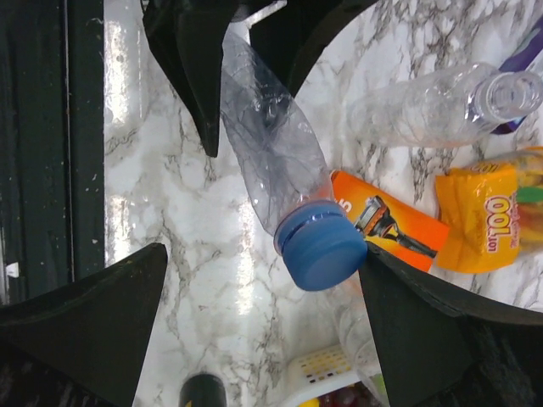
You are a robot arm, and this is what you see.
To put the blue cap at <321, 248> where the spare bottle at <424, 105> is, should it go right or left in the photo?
right
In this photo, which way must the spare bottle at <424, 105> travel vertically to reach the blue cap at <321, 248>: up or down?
down
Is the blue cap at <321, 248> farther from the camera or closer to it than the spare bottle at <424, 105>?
closer
